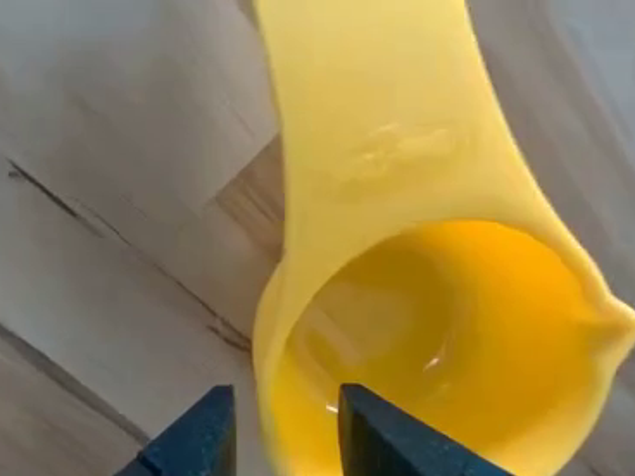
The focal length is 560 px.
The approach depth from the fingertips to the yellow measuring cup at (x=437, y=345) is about 3.9 cm.
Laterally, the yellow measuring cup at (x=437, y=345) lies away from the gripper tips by 4.1 cm right.
